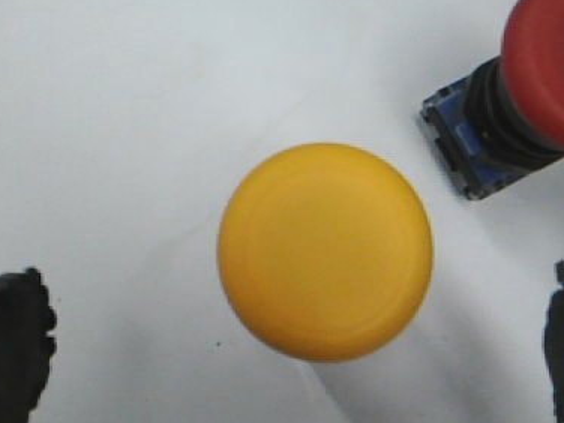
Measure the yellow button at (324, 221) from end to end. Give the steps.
Physical size ~ 3.7 cm
Edges: (324, 144), (324, 360)
Size in pixels = 360 - 144 = 216 px
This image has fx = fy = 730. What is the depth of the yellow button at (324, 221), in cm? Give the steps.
Distance = focal length * physical size / size in pixels = 730 * 3.7 / 216 = 12.5 cm
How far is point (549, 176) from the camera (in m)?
0.208
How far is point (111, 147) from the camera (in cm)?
20.5
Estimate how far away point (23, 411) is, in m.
0.095
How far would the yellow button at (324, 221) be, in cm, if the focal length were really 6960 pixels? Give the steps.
Distance = focal length * physical size / size in pixels = 6960 * 3.7 / 216 = 119.2 cm
